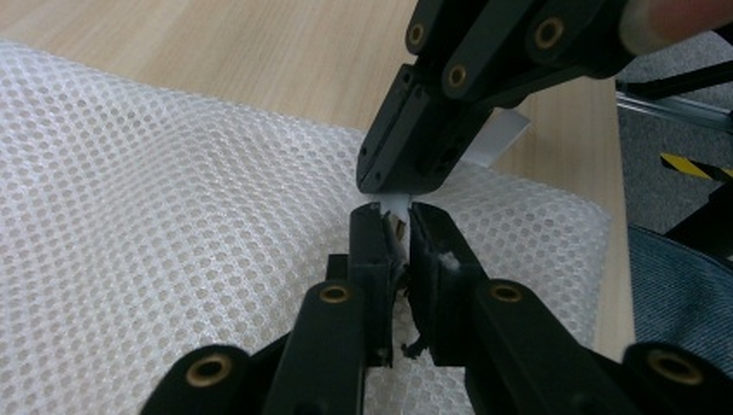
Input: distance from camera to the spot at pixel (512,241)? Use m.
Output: 0.119 m
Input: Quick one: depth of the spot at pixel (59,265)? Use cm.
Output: 10.7 cm
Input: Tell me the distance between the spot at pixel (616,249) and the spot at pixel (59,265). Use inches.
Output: 7.0 in
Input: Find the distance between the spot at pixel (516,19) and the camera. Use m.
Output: 0.071 m
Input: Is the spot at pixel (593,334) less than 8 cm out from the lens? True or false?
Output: false
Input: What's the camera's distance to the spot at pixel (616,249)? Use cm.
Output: 13.1 cm
